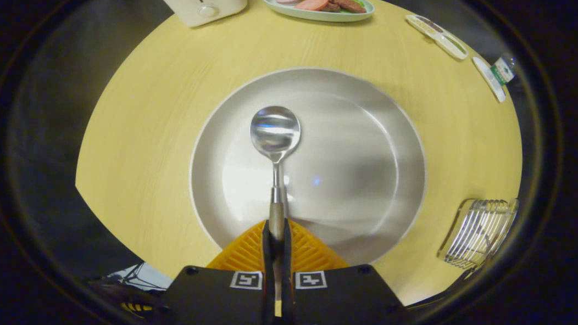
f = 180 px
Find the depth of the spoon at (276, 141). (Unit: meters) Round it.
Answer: 0.15
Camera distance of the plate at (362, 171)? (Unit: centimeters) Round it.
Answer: 15
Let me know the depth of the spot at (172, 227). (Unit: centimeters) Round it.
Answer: 16
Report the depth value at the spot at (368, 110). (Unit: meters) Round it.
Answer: 0.16
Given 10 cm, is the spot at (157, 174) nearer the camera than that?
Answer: no
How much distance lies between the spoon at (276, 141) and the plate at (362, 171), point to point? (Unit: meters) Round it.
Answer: 0.08
